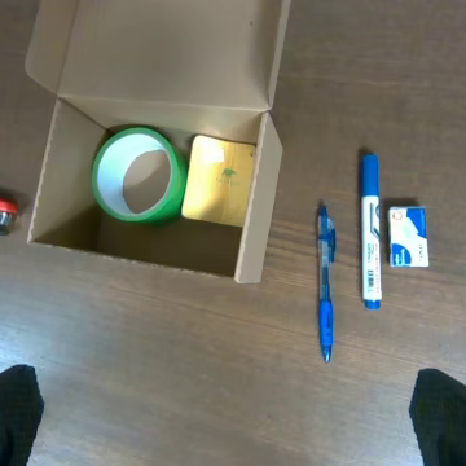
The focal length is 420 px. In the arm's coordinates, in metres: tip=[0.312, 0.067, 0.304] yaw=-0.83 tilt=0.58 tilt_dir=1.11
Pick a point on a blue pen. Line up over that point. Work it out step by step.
Blue pen: pixel (325, 221)
Where the gripper would land: (305, 303)
Offset right in the picture ≈ 0.020 m
Offset up in the picture ≈ 0.077 m
Picture right, in the arm's axes = (cos(yaw), sin(yaw)) = (cos(-0.83), sin(-0.83)) = (0.675, -0.738)
Picture up, in the arm's axes = (-sin(yaw), cos(yaw)) = (0.738, 0.675)
Move = offset right × picture right + offset up × picture up = 0.020 × (0.675, -0.738) + 0.077 × (0.738, 0.675) = (0.070, 0.037) m
Goal = tip + move = (0.312, 0.067) + (0.070, 0.037) = (0.382, 0.104) m
Length of the move = √(0.070² + 0.037²) = 0.079 m
Lined up to begin with (within 0.02 m)? 0.079 ≥ 0.02, so no
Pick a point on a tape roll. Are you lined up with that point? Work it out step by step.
Tape roll: pixel (135, 143)
Where the gripper would land: (305, 303)
Offset right in the picture ≈ -0.163 m
Offset up in the picture ≈ 0.158 m
Picture right, in the arm's axes = (cos(yaw), sin(yaw)) = (cos(-0.83), sin(-0.83)) = (0.675, -0.738)
Picture up, in the arm's axes = (-sin(yaw), cos(yaw)) = (0.738, 0.675)
Move = offset right × picture right + offset up × picture up = -0.163 × (0.675, -0.738) + 0.158 × (0.738, 0.675) = (0.007, 0.227) m
Goal = tip + move = (0.312, 0.067) + (0.007, 0.227) = (0.319, 0.294) m
Length of the move = √(0.007² + 0.227²) = 0.227 m
Lined up (within 0.02 m)? 0.227 ≥ 0.02, so no
